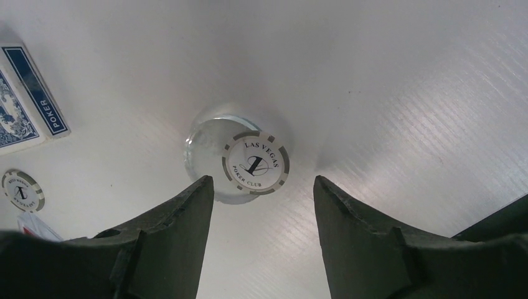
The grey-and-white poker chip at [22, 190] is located 22 cm from the end effector's fingertips.
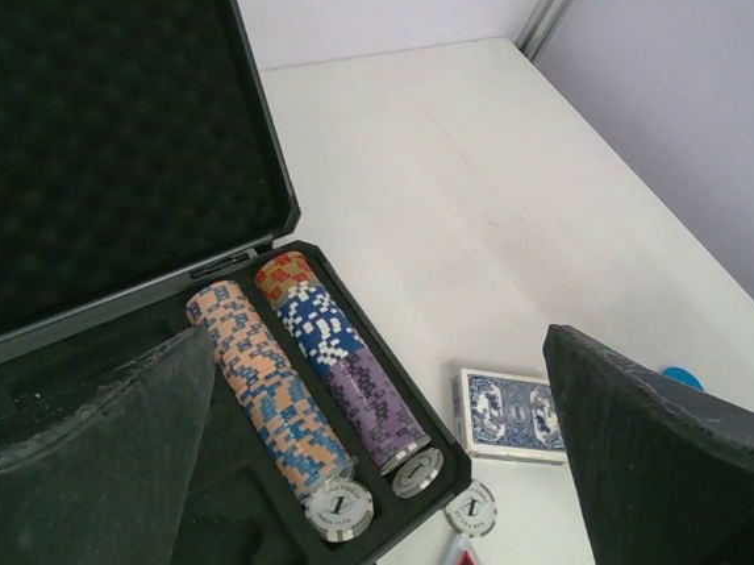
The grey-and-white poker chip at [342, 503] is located 22 cm from the end effector's fingertips.
